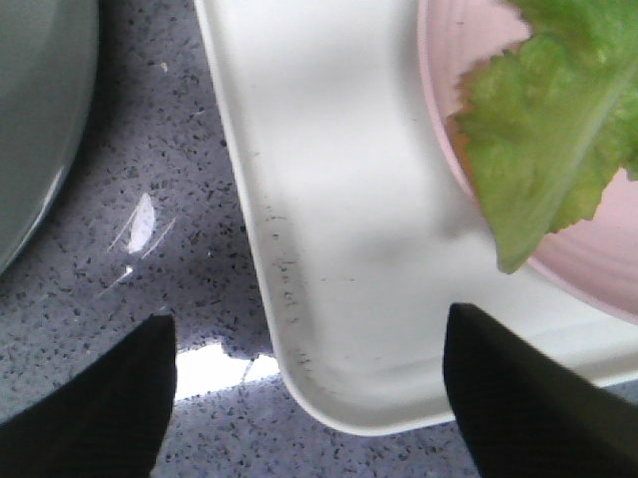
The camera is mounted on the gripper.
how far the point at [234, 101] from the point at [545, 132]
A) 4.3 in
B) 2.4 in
A) 4.3 in

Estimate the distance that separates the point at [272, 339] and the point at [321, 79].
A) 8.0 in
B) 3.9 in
B) 3.9 in

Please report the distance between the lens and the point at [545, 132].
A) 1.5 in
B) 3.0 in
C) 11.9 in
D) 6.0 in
D) 6.0 in

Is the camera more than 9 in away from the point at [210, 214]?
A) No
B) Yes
A) No

